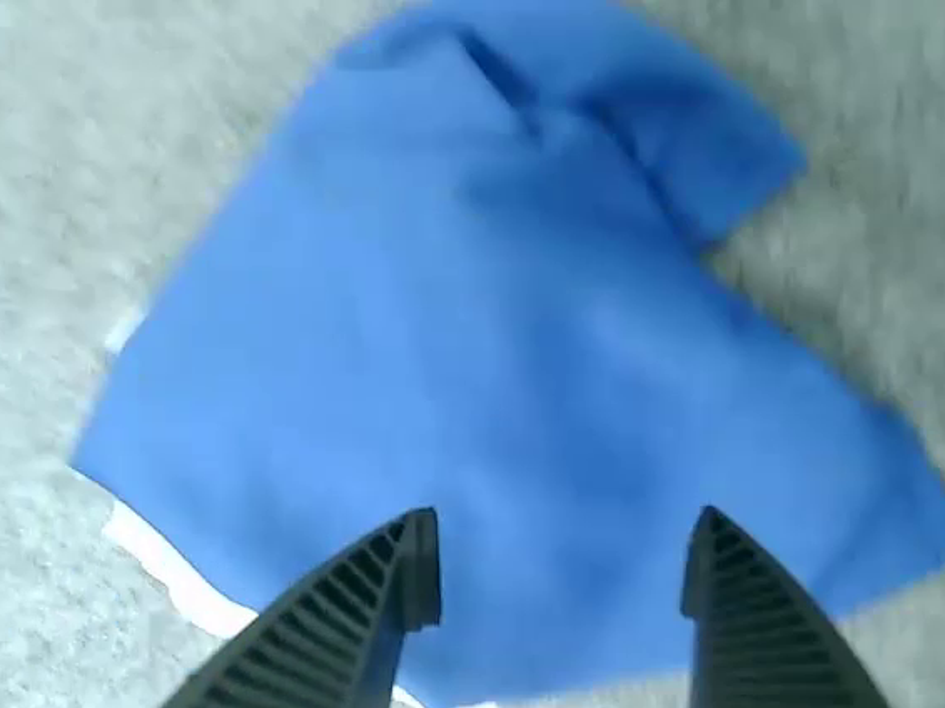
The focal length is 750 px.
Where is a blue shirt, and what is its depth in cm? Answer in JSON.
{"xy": [503, 336], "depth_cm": 23.5}
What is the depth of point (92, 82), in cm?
28.2
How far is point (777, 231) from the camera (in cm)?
23.7
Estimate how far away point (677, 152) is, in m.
0.233
